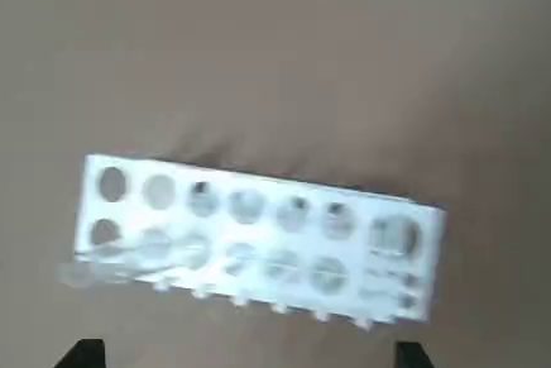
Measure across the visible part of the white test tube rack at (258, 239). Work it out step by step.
Physical span ~ 8.0 cm
Edges: (247, 302), (266, 177)
Span in the image = sqrt((266 - 247)**2 + (302 - 177)**2) = 126 px
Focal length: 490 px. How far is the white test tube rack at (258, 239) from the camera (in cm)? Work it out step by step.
Depth = focal length * physical span / span in the image = 490 * 8.0 / 126 = 31.1 cm
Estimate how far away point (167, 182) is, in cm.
31.3
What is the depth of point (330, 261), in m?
0.306
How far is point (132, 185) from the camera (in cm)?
31.5
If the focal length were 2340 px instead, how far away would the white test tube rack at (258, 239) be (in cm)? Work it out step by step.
Depth = focal length * physical span / span in the image = 2340 * 8.0 / 126 = 148.6 cm
